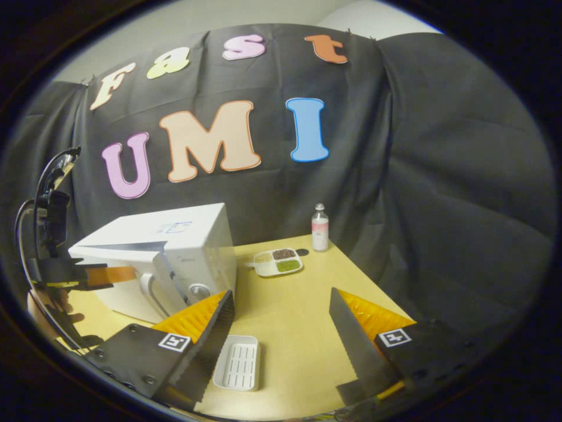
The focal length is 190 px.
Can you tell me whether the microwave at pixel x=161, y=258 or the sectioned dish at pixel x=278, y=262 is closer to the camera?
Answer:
The microwave is closer to the camera.
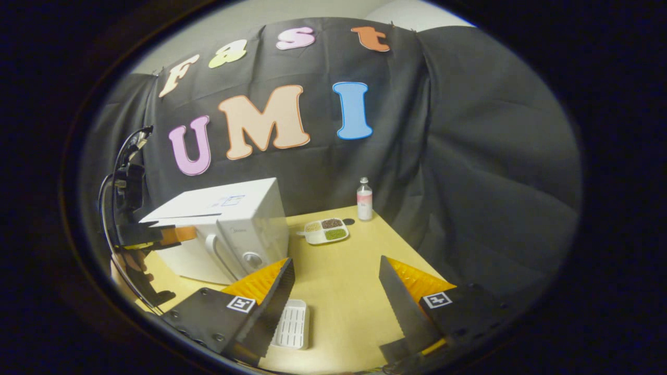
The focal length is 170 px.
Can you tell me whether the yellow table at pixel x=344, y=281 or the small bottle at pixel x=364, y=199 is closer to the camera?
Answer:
The yellow table is closer to the camera.
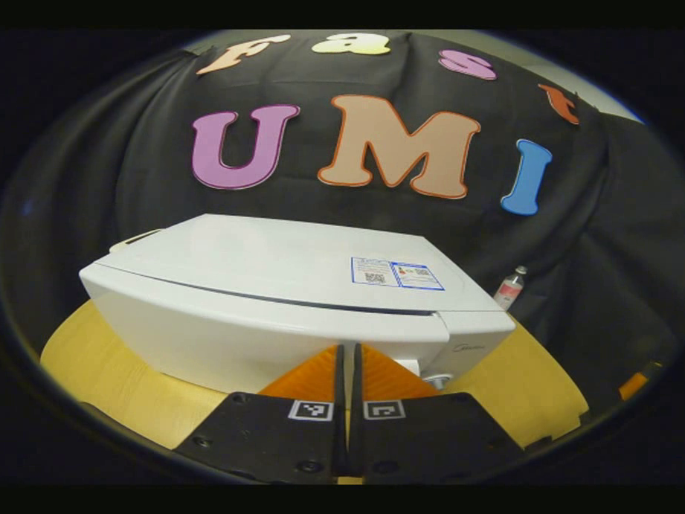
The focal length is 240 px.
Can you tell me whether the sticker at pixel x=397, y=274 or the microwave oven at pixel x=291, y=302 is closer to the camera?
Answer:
The microwave oven is closer to the camera.
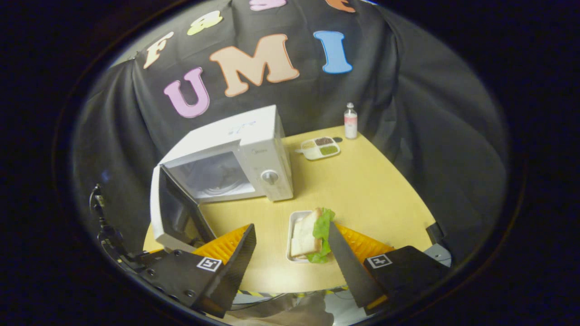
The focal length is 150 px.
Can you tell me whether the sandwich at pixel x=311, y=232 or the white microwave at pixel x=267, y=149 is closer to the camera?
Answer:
The sandwich is closer to the camera.
